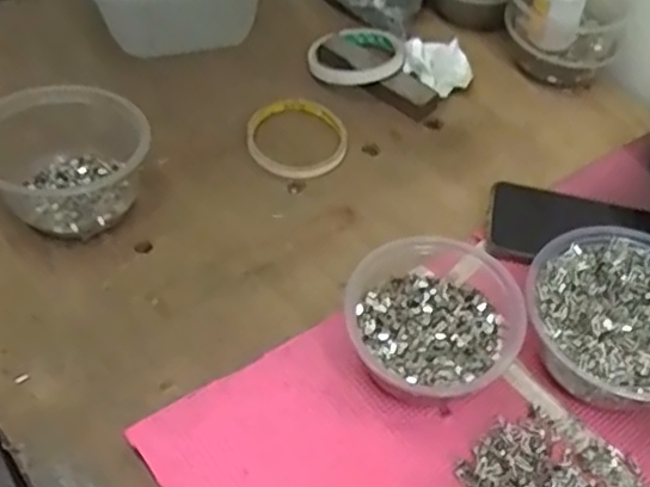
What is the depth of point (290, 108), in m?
0.624
